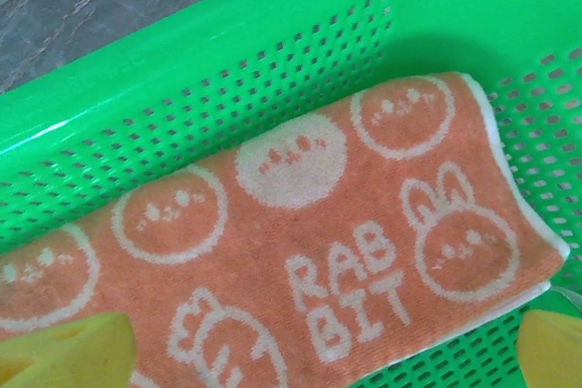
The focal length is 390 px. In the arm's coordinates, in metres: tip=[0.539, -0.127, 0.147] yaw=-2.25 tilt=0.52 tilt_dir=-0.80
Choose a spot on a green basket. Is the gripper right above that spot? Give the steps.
Green basket: at (301, 46)
Going straight down, the gripper lands at: (313, 272)
Gap right in the picture ≈ -0.006 m
Gap up in the picture ≈ 0.087 m
Picture right, in the arm's axes = (cos(yaw), sin(yaw)) = (cos(-2.25), sin(-2.25)) = (-0.628, -0.778)
Picture up, in the arm's axes = (-sin(yaw), cos(yaw)) = (0.778, -0.628)
Move = gap right * picture right + gap up * picture up = -0.006 * (-0.628, -0.778) + 0.087 * (0.778, -0.628) = (0.071, -0.050) m
Target = tip + move = (0.539, -0.127) + (0.071, -0.050) = (0.610, -0.177) m
Distance to move = sqrt(0.071^2 + (-0.050)^2) = 0.087 m
Lined up (within 0.02 m)? 0.087 >= 0.02, so no
